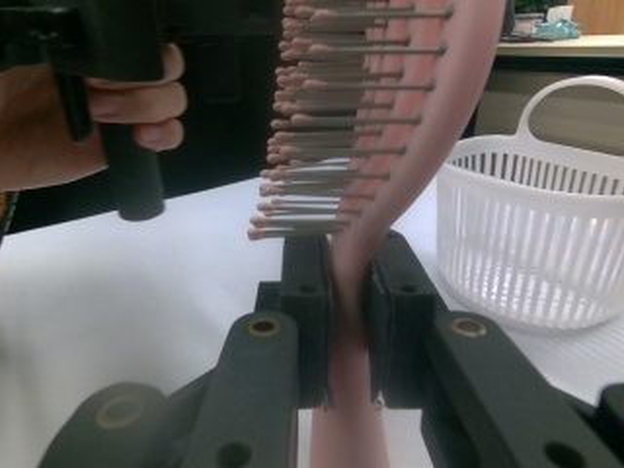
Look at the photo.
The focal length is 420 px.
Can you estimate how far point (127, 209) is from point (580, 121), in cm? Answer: ~157.2cm
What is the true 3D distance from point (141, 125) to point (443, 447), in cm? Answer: ~17.0cm
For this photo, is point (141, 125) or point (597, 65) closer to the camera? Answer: point (141, 125)
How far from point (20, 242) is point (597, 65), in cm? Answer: ~155.3cm
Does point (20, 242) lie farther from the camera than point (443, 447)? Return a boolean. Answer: true
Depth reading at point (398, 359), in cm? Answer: ~7.8cm
